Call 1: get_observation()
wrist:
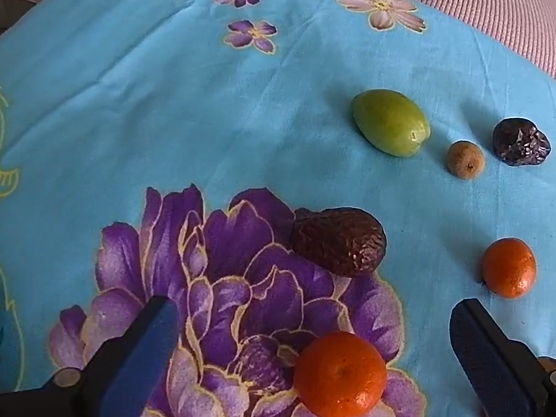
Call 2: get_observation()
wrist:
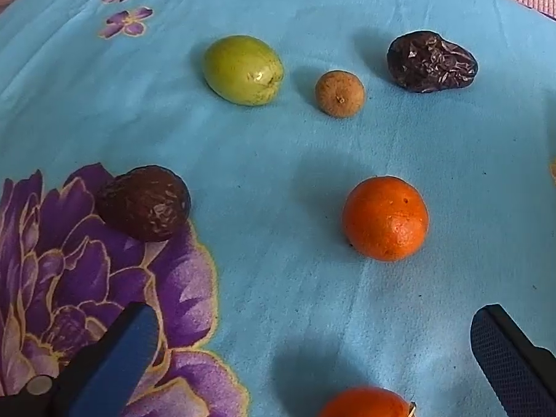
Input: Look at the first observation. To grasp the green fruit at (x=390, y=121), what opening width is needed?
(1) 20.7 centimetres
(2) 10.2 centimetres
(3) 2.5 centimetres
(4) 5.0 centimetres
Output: (4)
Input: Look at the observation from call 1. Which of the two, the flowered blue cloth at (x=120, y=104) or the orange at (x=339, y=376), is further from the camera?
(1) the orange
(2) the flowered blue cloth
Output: (2)
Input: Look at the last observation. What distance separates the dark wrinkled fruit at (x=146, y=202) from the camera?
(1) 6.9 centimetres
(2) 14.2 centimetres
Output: (2)
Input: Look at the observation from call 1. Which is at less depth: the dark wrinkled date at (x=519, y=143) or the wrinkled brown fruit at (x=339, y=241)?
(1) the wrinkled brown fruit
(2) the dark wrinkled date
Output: (1)
